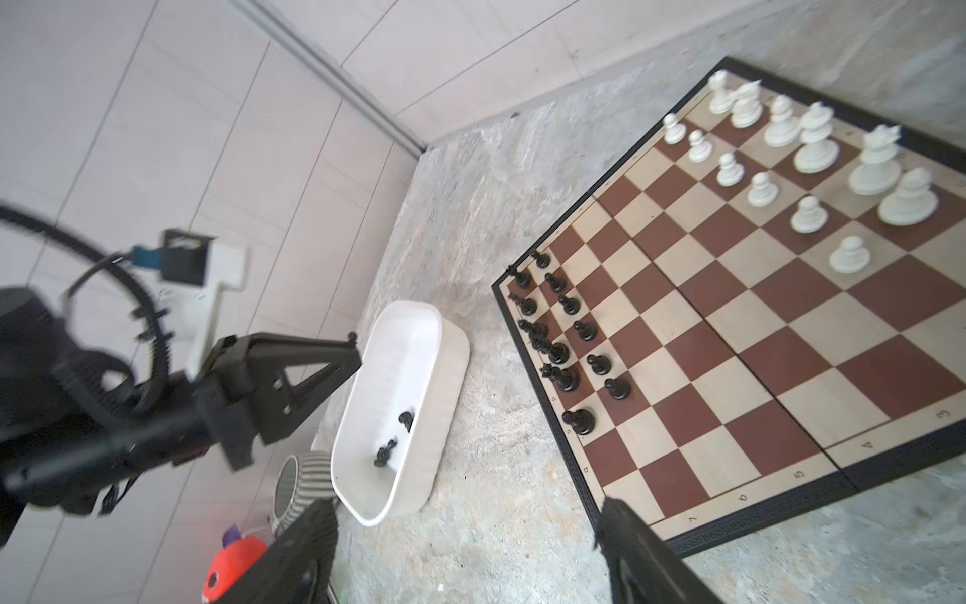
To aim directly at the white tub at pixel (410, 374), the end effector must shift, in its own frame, down.
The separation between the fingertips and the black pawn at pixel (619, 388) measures 21.3 centimeters.
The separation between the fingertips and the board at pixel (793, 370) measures 23.1 centimeters.
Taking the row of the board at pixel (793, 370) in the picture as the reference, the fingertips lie below it.
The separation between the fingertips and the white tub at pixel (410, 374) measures 41.7 centimeters.
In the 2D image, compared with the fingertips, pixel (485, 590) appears lower.
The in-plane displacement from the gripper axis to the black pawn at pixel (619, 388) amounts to 12.4 centimeters to the right and 7.5 centimeters down.
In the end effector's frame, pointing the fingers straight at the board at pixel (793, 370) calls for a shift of 20.2 centimeters to the right and 2.8 centimeters down.
